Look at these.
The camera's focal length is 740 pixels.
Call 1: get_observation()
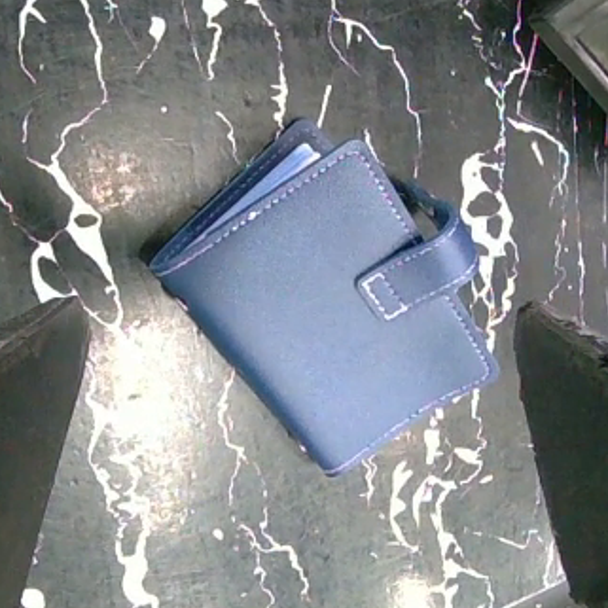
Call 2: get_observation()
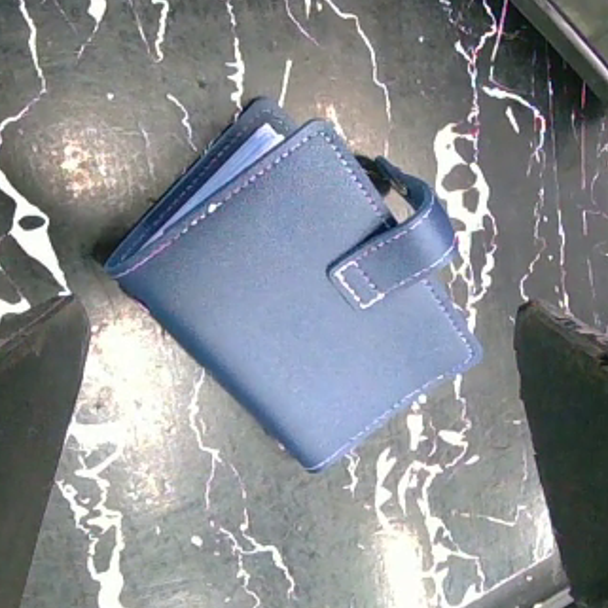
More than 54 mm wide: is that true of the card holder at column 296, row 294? Yep
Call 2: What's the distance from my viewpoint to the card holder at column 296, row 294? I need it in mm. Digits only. 230
